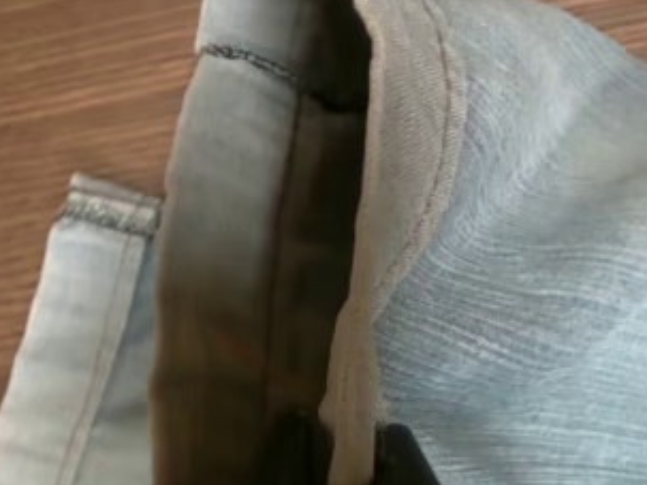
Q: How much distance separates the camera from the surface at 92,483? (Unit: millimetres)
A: 265 millimetres
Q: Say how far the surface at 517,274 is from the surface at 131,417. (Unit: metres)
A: 0.151 metres
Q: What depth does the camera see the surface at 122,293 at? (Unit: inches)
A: 10.4 inches
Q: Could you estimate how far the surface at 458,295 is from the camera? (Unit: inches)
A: 9.4 inches
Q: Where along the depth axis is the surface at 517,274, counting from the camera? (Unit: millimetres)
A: 240 millimetres
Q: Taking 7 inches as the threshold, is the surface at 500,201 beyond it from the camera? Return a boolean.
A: true
